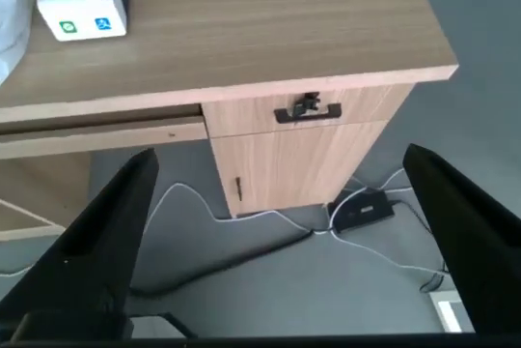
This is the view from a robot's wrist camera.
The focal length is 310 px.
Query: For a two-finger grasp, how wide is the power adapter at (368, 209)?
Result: 4.2 inches
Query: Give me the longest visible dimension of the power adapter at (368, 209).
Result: 8.0 inches
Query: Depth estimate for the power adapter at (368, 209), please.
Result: 43.1 inches
